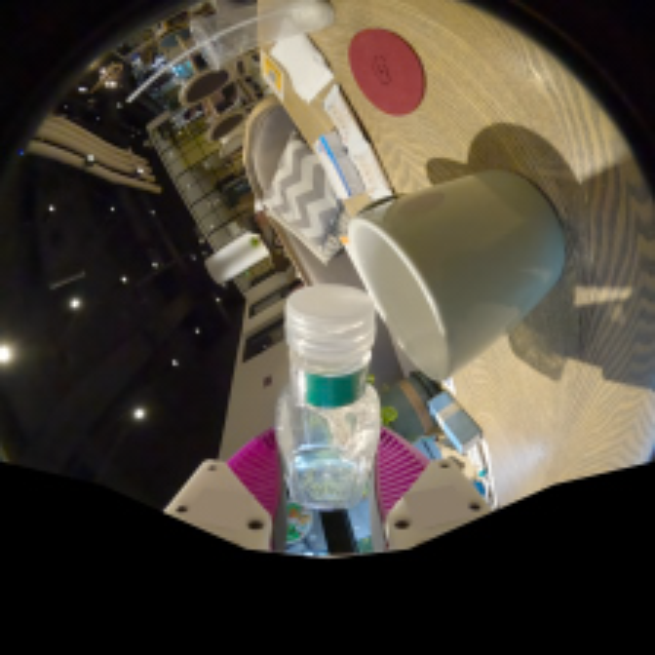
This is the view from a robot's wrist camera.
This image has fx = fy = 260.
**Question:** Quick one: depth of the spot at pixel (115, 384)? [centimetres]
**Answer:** 198.4

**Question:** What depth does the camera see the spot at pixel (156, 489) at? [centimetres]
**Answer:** 170.4

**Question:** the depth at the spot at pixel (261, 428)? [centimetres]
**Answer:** 219.3

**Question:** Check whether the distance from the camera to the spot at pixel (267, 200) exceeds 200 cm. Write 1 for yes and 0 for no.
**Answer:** 0

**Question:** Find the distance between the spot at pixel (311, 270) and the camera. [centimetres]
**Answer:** 136.2

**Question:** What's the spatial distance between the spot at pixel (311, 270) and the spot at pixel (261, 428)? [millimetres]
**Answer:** 1589

